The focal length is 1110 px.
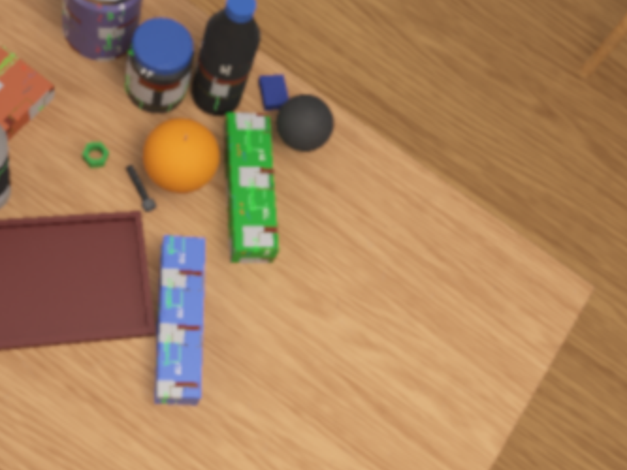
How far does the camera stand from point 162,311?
1156mm

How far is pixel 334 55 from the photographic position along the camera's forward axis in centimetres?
230.7

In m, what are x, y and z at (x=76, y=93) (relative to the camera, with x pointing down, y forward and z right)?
(-0.161, 1.267, -0.269)

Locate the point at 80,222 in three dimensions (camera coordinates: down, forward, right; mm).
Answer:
(-13, 1203, -252)

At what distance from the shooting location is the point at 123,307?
3.876 ft

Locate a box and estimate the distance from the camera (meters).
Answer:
(249, 188), 1.226 meters

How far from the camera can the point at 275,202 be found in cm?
122.8

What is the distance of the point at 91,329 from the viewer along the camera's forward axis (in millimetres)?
1165

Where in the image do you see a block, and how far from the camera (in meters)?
[272, 91], 1.305 meters

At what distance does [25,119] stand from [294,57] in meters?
1.12

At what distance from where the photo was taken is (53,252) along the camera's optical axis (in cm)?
118.7

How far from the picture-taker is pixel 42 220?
118.8 centimetres

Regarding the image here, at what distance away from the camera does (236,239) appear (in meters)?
1.20

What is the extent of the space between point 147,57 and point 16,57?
0.16 metres

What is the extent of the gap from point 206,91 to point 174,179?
0.395ft
